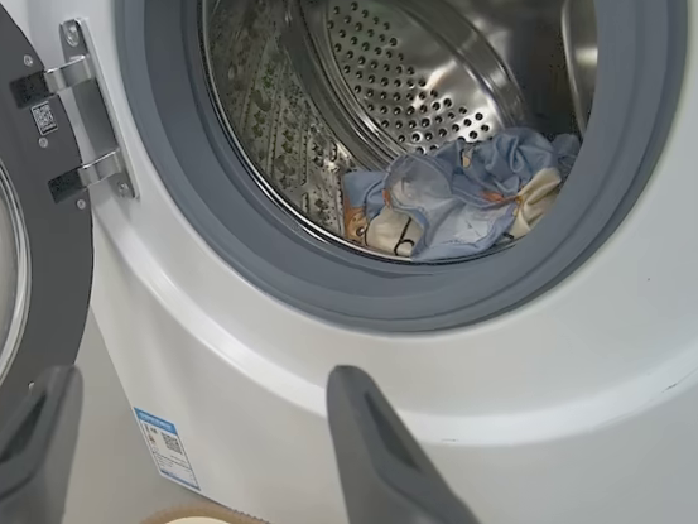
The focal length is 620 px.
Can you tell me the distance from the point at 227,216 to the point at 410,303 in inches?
5.65

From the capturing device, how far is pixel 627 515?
370mm

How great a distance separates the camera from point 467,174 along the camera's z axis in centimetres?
46.2

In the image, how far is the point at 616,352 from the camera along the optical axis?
345mm

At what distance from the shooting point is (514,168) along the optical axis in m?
0.454

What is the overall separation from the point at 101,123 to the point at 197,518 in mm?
321

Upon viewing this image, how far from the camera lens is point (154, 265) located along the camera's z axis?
1.592ft

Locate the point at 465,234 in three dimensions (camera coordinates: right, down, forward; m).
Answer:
(0.076, -0.018, 0.448)

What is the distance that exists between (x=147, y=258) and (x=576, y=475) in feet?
1.075

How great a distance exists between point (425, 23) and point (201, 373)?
37.9 cm

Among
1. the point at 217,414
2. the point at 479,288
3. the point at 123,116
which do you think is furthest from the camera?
the point at 217,414

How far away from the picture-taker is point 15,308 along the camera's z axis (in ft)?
1.315

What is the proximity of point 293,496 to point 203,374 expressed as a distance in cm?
13.4

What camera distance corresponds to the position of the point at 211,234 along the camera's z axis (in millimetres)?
445

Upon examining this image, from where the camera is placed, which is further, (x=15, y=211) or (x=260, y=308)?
(x=260, y=308)

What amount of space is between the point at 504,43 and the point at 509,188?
204 mm

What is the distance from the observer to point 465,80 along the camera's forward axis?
0.620m

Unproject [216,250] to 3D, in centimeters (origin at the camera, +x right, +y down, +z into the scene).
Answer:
(-9.5, -0.8, 44.8)

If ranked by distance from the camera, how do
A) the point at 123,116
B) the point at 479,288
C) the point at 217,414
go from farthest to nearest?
the point at 217,414 > the point at 123,116 > the point at 479,288

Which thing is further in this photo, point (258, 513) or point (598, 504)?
point (258, 513)

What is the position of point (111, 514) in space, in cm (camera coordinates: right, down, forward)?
(-26.4, 29.2, 65.5)

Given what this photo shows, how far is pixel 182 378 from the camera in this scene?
0.534 metres
